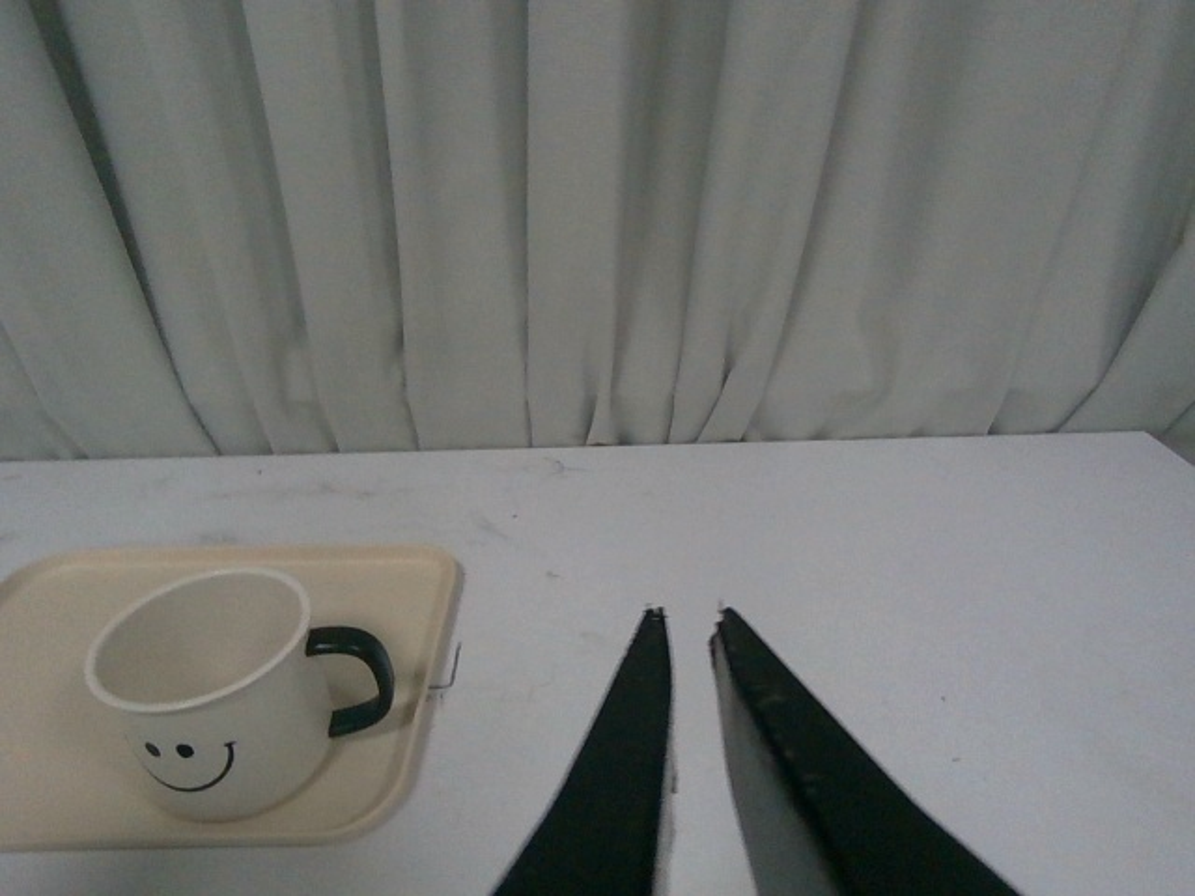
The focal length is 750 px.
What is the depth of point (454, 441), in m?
0.658
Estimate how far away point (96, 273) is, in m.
0.542
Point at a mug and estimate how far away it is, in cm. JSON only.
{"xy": [213, 704], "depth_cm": 30.7}
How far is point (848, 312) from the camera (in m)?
0.589
